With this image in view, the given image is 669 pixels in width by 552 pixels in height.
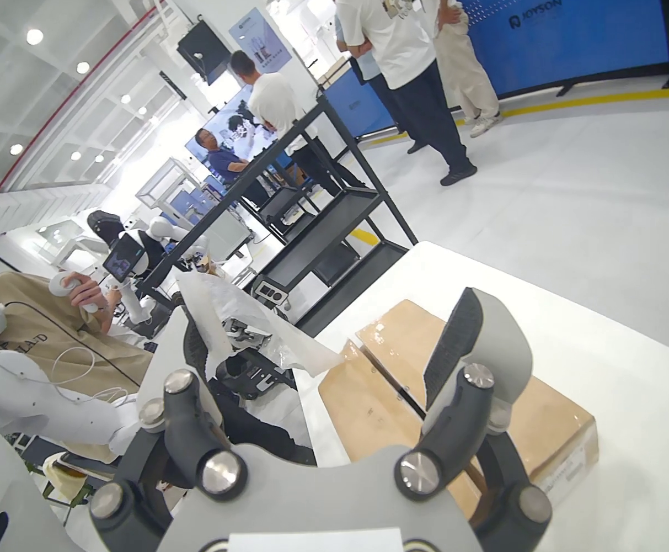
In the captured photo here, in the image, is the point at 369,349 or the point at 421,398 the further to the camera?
the point at 369,349

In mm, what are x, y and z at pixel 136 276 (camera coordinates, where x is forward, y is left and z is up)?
(1410, 1070, -15)

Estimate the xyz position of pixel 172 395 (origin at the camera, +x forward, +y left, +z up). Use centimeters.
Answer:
(7.4, 4.6, -3.4)

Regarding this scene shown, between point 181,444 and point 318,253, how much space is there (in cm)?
85.1

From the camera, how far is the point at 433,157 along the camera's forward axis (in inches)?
82.64

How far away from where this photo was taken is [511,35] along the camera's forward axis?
65.67 inches

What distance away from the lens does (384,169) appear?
2.50 m

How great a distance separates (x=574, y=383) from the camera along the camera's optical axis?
1.234 ft

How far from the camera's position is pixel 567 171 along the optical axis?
1246 millimetres

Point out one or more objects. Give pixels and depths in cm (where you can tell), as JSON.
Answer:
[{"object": "plastic bag", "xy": [252, 318]}, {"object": "box", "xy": [369, 407], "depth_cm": 37.6}, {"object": "rack", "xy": [331, 219], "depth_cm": 104.6}]

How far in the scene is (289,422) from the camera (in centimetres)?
130.9

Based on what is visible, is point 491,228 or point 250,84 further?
point 250,84

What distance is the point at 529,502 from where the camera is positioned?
0.199ft

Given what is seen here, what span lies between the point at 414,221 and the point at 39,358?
1750mm

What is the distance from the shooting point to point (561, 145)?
1.38m

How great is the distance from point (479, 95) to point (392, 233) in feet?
3.78

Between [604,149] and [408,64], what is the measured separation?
3.483 ft

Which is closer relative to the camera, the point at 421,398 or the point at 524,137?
the point at 421,398
